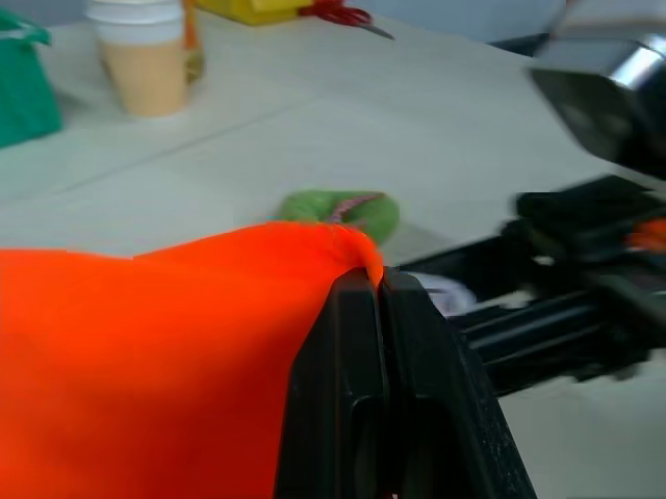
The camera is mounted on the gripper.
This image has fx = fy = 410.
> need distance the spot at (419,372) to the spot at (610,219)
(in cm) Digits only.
9.2
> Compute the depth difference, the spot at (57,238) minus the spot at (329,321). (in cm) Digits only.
18.1
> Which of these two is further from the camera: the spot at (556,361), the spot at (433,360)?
spot at (556,361)
